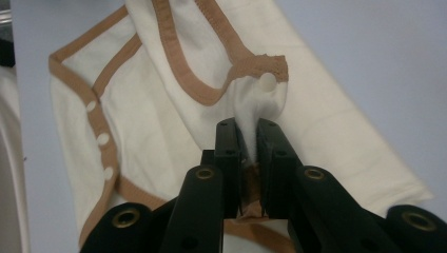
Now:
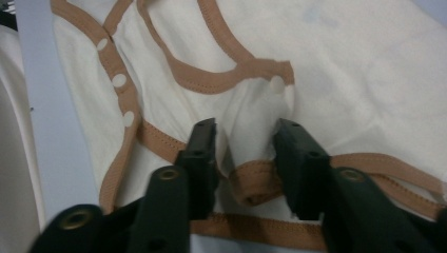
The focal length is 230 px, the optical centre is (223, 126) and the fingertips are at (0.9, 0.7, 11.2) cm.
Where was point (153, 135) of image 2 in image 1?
[127, 187]
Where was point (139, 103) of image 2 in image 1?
[118, 160]
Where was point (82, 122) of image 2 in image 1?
[69, 173]
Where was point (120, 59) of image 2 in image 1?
[105, 120]
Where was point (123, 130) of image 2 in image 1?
[103, 182]
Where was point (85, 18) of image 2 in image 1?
[78, 81]
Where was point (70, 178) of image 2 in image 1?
[54, 222]
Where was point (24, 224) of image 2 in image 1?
out of view
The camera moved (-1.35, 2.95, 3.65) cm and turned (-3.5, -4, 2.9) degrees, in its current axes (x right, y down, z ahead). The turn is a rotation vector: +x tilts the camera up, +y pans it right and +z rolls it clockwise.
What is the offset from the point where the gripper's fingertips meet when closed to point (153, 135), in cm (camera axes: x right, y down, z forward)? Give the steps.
Same point in image 1: (127, 187)
Lens distortion: small
Corrected for the turn = (127, 187) rotated by (3.5, 4, -2.9) degrees = (149, 175)
Parallax in y = 175 − 135 = 40 px
Pixels from centre = 175 − 126 = 49 px
Depth = (focal length × move down − pixels from centre × move ahead) / parallax = (230 × 2.95 − 49 × 3.65) / 40 = (678.5 − 178.85) / 40 = 499.65 / 40 = 12.5 cm
Right of the camera = (x − centre x) × depth / focal length = (153 − 223) × 12.5 / 230 = -3.8 cm
Down from the camera = (y − centre y) × depth / focal length = (135 − 126) × 12.5 / 230 = 0.5 cm
Offset = (right, down, depth) − fingertips = (-3.8, 0.5, 12.5) − (0.9, 0.7, 11.2) = (-4.7, -0.2, 1.3) cm
Is that point where the fingertips would close? maybe
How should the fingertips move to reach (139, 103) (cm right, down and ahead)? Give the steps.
Same point in image 1: (118, 160)
Lens distortion: small
Corrected for the turn = (118, 160) rotated by (3.5, 4, -2.9) degrees = (139, 150)
Parallax in y = 150 − 103 = 47 px
Pixels from centre = 150 − 126 = 24 px
Depth = (focal length × move down − pixels from centre × move ahead) / parallax = (230 × 2.95 − 24 × 3.65) / 47 = (678.5 − 87.6) / 47 = 590.9 / 47 = 12.6 cm
Right of the camera = (x − centre x) × depth / focal length = (139 − 223) × 12.6 / 230 = -4.6 cm
Down from the camera = (y − centre y) × depth / focal length = (103 − 126) × 12.6 / 230 = -1.3 cm
Offset = (right, down, depth) − fingertips = (-4.6, -1.3, 12.6) − (0.9, 0.7, 11.2) = (-5.5, -2.0, 1.4) cm
Is that point where the fingertips would close? no
